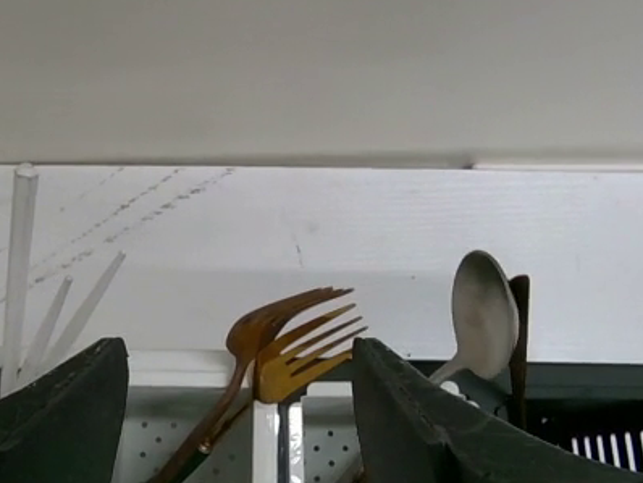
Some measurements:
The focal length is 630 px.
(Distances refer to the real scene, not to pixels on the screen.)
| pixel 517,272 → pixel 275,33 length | 24.0 cm |
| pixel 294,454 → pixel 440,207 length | 24.8 cm |
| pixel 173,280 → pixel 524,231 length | 24.9 cm |
